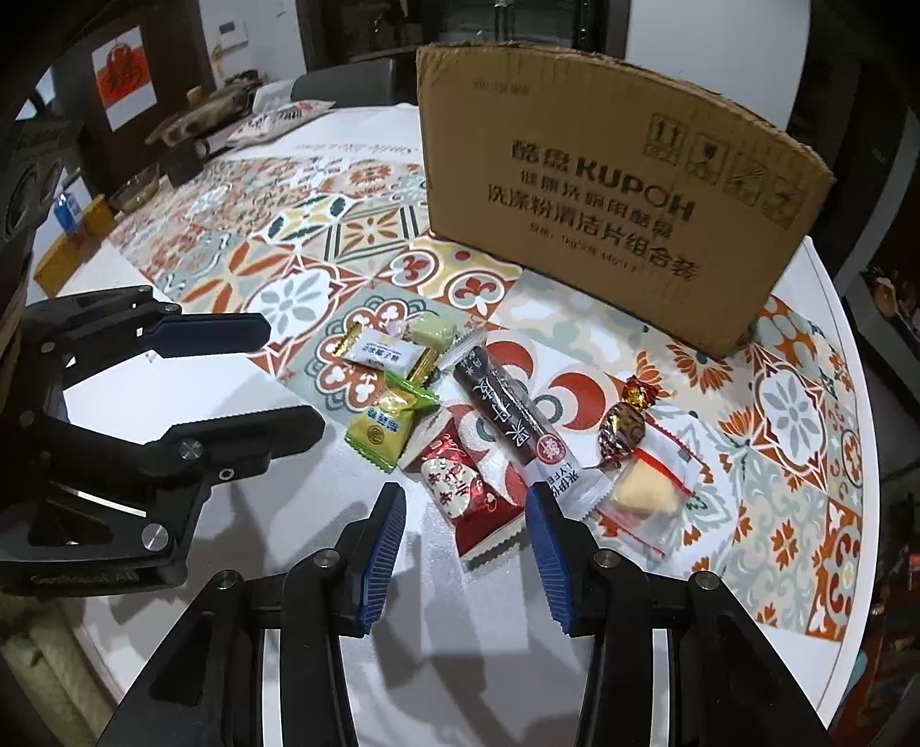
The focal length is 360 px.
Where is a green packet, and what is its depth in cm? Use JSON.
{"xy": [378, 431], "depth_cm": 16.8}
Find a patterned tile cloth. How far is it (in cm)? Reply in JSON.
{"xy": [324, 242], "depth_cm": 26.7}
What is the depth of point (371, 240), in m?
0.26
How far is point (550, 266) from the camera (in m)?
0.22
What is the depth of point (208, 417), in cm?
18.3
